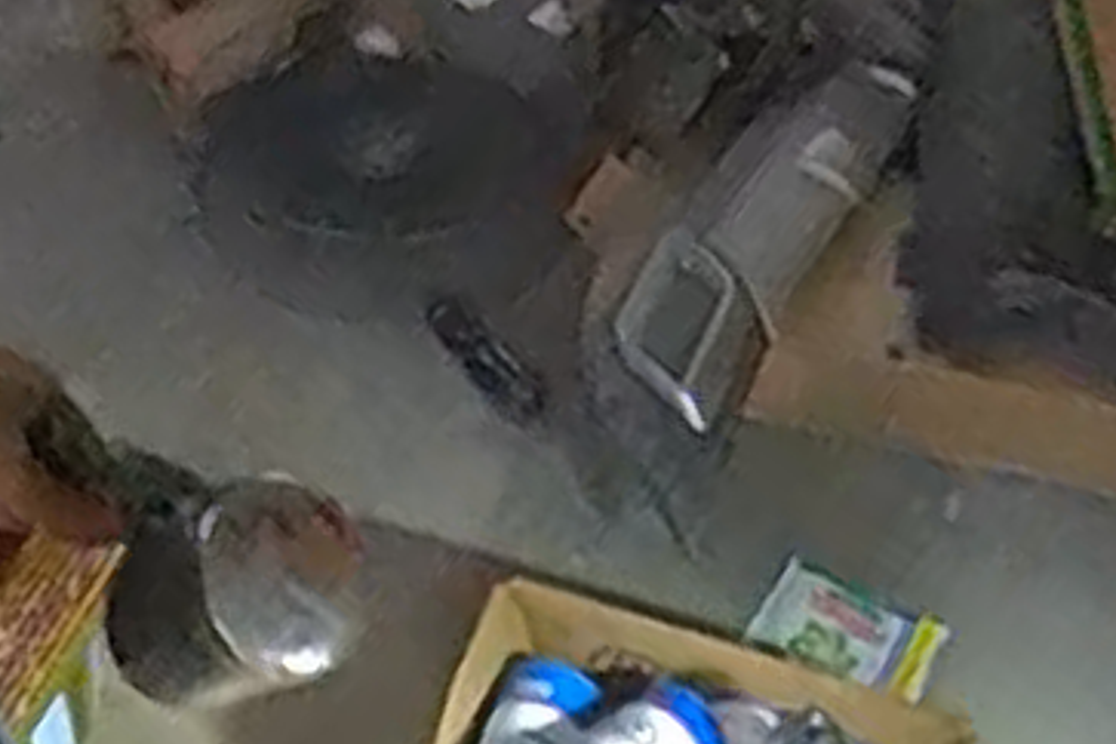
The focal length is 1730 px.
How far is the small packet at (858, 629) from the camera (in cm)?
157.6
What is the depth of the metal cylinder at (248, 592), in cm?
69.5
